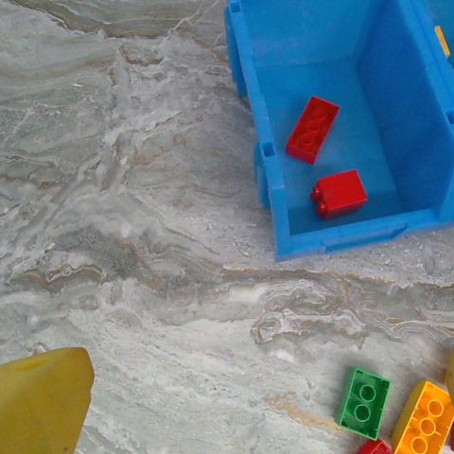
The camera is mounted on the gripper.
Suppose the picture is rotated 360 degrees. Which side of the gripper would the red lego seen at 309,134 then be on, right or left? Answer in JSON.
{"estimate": "right"}
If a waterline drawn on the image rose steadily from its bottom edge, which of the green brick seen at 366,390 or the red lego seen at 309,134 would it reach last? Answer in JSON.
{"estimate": "the red lego"}
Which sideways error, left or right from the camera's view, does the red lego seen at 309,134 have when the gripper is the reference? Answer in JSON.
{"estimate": "right"}
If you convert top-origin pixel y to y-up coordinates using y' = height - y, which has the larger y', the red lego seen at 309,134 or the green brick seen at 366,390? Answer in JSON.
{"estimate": "the red lego"}
